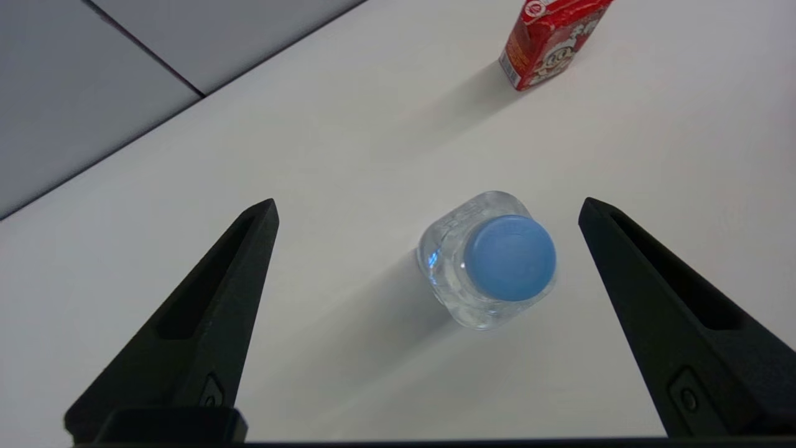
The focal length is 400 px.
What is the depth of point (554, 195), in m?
0.32
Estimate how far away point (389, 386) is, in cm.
31.0
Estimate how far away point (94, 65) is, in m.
0.25
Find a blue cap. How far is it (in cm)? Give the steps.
Location: (510, 251)
Endpoints: (464, 258), (555, 258)
Apparent size = 555 - 464 = 91 px
Actual size ≈ 3.3 cm
Depth = focal length × actual size / apparent size = 400 × 3.3 / 91 = 14.5 cm
